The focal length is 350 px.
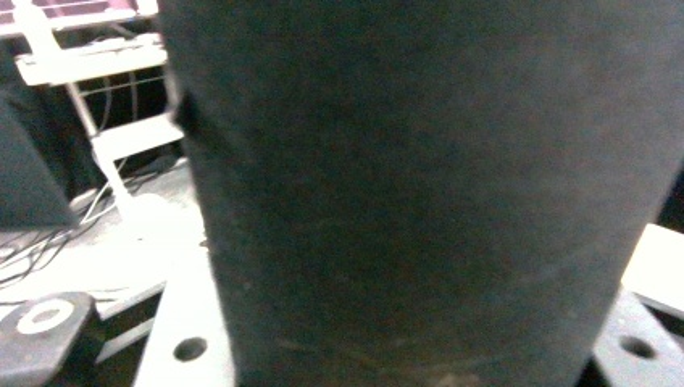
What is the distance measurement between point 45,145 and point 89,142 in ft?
0.678

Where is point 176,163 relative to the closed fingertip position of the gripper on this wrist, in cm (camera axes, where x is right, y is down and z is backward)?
(-99.1, -18.2, -197.3)

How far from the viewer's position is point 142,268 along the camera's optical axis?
1.389 metres

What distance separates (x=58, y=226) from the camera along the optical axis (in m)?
1.453

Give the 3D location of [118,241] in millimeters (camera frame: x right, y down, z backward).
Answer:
(-986, 215, -1542)

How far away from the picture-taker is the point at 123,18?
1428mm

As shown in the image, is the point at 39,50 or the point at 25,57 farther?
the point at 25,57

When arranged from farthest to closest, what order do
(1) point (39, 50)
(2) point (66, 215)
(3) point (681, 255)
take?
(2) point (66, 215)
(1) point (39, 50)
(3) point (681, 255)

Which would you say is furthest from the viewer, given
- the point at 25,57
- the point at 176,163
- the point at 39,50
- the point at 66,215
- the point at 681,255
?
the point at 176,163

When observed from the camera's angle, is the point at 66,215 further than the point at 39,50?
Yes

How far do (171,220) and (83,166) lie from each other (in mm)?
552

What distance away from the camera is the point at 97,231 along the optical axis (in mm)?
1610

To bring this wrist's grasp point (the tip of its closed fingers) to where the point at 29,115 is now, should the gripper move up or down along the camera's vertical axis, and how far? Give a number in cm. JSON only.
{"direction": "up", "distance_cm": 30.8}

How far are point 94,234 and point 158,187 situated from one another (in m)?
0.391

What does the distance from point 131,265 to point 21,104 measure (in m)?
0.725

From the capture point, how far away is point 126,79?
1.660m

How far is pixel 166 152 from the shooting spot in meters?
2.054

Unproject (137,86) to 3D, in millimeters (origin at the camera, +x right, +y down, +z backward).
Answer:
(-1004, -529, -1720)

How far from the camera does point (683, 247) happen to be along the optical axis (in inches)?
16.43

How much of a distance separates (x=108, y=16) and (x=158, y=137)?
545 mm

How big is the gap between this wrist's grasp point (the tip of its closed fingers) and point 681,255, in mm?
495

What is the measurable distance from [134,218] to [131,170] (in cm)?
41.7

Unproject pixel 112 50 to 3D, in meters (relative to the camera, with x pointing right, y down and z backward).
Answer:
(-0.869, -0.541, -1.318)

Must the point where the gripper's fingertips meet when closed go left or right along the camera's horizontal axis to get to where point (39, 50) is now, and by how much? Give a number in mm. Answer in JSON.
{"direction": "left", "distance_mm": 978}

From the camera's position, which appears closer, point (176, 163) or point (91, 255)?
point (91, 255)

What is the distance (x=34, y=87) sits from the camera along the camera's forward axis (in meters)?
1.365

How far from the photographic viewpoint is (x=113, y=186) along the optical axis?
5.382 ft
